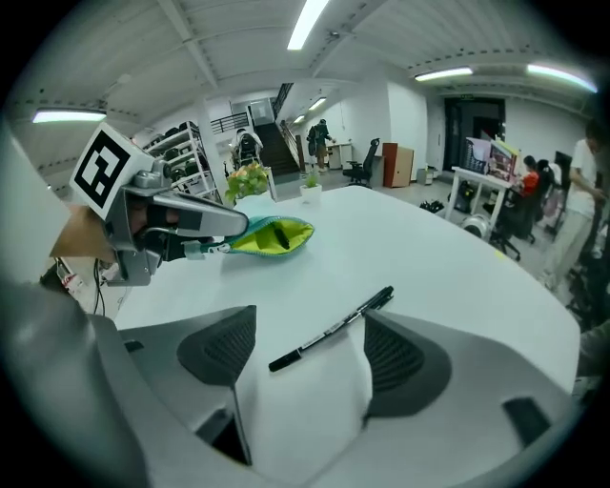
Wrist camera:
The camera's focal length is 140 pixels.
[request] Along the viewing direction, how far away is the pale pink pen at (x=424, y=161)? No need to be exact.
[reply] not in the image
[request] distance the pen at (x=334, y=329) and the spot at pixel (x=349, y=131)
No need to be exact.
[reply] roughly 4.69 meters
